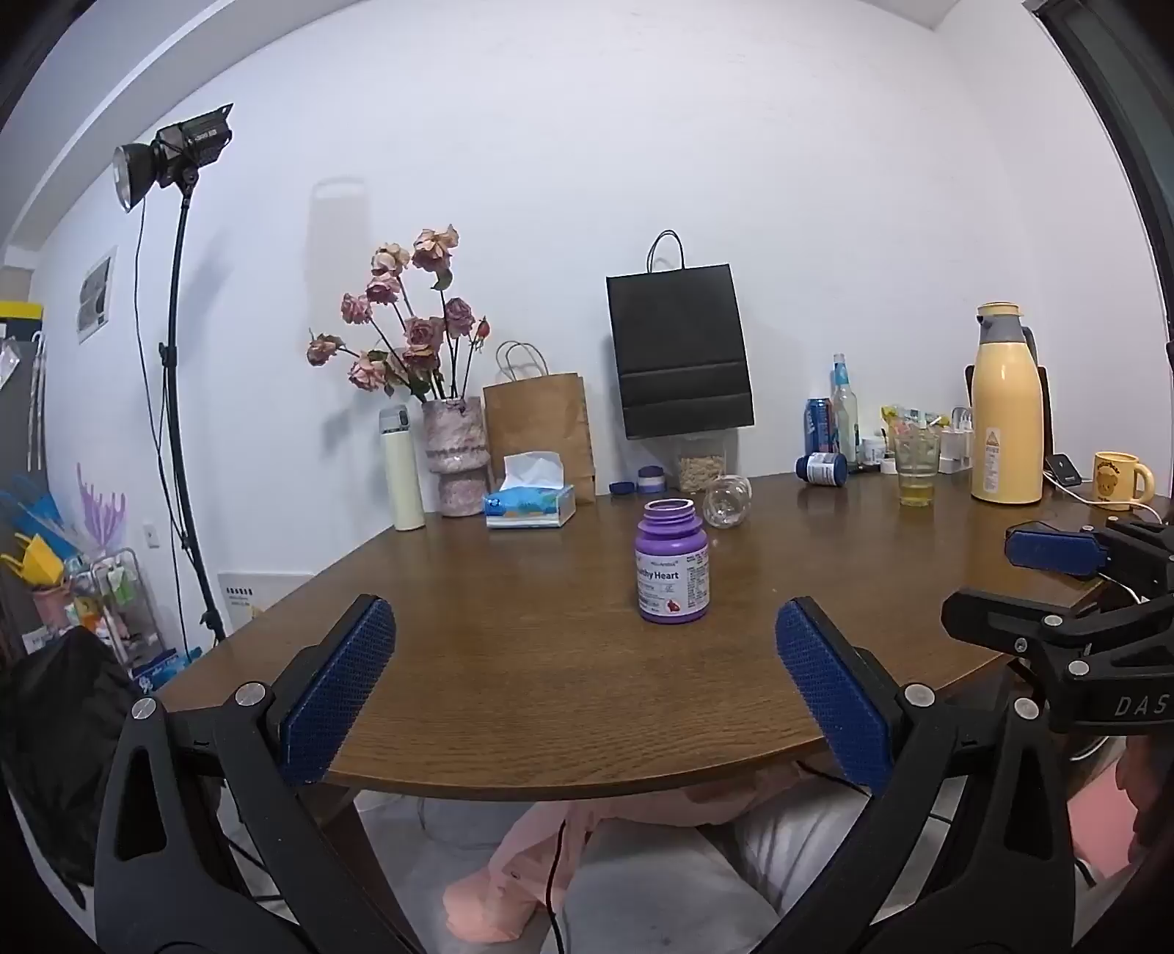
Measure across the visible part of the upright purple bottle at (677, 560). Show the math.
Real size ≈ 6.1 cm
Edges: (635, 562), (708, 560)
Size in pixels = √((708 - 635)² + (562 - 560)²) = 73 px
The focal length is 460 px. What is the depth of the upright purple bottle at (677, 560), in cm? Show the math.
Depth = focal length · real size / size in pixels = 460 · 6.1 / 73 = 38.4 cm
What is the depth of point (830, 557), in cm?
44.3
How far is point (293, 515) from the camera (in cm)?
98.6
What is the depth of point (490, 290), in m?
0.915
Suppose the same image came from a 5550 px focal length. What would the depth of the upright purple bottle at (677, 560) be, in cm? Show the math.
Depth = focal length · real size / size in pixels = 5550 · 6.1 / 73 = 463.8 cm
